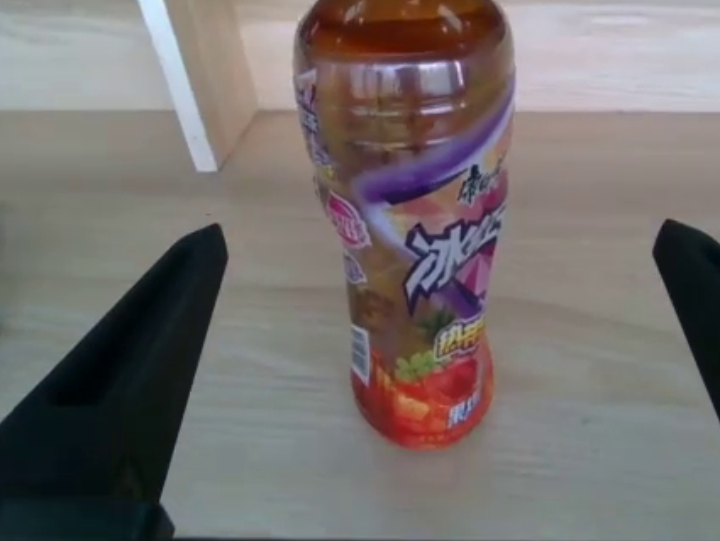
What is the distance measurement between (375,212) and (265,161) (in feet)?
0.923

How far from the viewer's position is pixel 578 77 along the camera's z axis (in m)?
0.398

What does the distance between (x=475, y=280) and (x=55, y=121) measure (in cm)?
47.5

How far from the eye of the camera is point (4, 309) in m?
0.336

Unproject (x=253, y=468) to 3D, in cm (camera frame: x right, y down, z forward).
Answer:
(-4.5, 8.5, 24.2)

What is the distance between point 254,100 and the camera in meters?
0.463

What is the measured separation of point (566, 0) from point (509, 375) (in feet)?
0.860

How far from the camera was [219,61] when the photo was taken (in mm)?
403

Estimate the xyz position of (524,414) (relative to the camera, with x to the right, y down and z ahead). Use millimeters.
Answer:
(73, 64, 242)

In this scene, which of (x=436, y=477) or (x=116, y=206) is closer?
(x=436, y=477)

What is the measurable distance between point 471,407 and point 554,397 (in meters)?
0.052

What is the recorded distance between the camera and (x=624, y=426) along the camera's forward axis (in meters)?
0.232

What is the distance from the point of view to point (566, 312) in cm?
27.9

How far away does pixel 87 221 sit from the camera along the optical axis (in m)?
0.390

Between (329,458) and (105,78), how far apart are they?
41.2 centimetres

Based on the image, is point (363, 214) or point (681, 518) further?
point (681, 518)

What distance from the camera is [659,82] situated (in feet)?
1.273

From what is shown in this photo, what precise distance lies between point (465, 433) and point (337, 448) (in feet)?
0.184

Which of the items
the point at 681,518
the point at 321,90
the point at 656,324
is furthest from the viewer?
the point at 656,324

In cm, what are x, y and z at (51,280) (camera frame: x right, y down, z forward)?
(-18.5, 0.6, 34.8)

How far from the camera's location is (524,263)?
0.309 metres

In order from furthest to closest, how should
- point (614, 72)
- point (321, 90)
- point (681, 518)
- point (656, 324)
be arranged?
point (614, 72) > point (656, 324) > point (681, 518) > point (321, 90)

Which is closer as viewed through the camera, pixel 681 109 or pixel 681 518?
pixel 681 518
